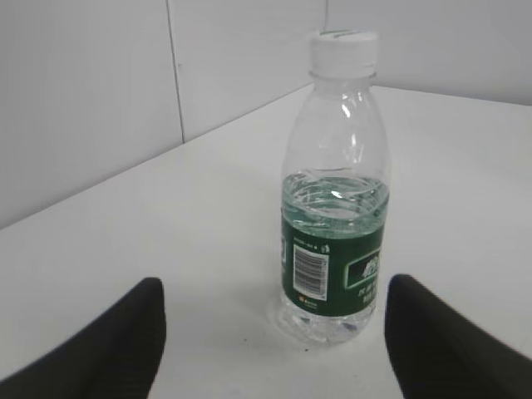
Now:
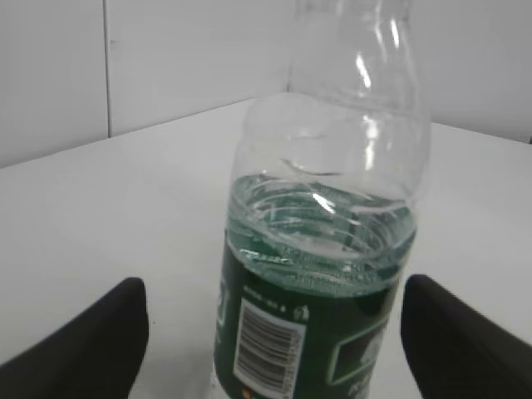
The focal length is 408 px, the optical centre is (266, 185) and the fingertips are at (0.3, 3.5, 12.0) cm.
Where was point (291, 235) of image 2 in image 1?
[318, 209]
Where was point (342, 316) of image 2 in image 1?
[348, 249]
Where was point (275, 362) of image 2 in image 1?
[315, 277]
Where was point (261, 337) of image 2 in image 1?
[306, 264]
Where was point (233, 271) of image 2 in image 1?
[287, 230]
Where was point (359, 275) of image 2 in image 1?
[357, 226]
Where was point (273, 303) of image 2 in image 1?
[310, 245]
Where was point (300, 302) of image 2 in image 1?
[324, 243]
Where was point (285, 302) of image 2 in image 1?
[316, 244]
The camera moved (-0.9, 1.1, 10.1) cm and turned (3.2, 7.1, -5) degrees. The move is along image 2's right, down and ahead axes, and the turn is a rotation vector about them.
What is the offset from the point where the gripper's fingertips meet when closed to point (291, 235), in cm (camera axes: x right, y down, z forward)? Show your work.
In image 1: (318, 209)
Lens distortion: small
Without the rotation = (318, 209) rotated by (-3.2, -7.1, 5) degrees = (264, 234)
Disparity in x = 264 - 291 = -27 px
Pixels from centre = 264 - 266 = -2 px
Depth = (focal length * move right - pixels from centre * move ahead) / disparity = (408 * (-0.9) - (-2) * 10.1) / (-27) = (-367.2 - (-20.2)) / (-27) = -347 / (-27) = 12.9 cm
Right of the camera = (x - centre x) * depth / focal length = (291 - 266) * 12.9 / 408 = 0.8 cm
Down from the camera = (y - centre y) * depth / focal length = (235 - 185) * 12.9 / 408 = 1.6 cm
Offset = (right, down, depth) - fingertips = (0.8, 1.6, 12.9) - (0.3, 3.5, 12.0) = (0.5, -1.9, 0.9) cm
Would closing now pinch that exact spot? no
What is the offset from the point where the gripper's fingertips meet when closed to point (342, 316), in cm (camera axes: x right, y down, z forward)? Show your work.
In image 1: (348, 249)
Lens distortion: small
Without the rotation = (348, 249) rotated by (-3.2, -7.1, 5) degrees = (290, 276)
Disparity in x = 290 - 342 = -52 px
Pixels from centre = 290 - 266 = 24 px
Depth = (focal length * move right - pixels from centre * move ahead) / disparity = (408 * (-0.9) - 24 * 10.1) / (-52) = (-367.2 - 242.4) / (-52) = -609.6 / (-52) = 11.7 cm
Right of the camera = (x - centre x) * depth / focal length = (342 - 266) * 11.7 / 408 = 2.2 cm
Down from the camera = (y - centre y) * depth / focal length = (316 - 185) * 11.7 / 408 = 3.8 cm
Offset = (right, down, depth) - fingertips = (2.2, 3.8, 11.7) - (0.3, 3.5, 12.0) = (1.9, 0.3, -0.3) cm
Would closing now pinch that exact spot? yes
